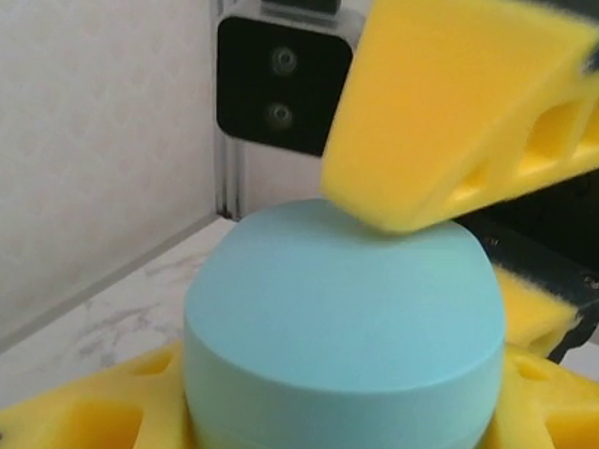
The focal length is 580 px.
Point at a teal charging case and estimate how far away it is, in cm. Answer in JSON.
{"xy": [345, 343], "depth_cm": 6.4}
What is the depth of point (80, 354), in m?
0.588
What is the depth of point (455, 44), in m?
0.073
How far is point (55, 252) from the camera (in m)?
0.659
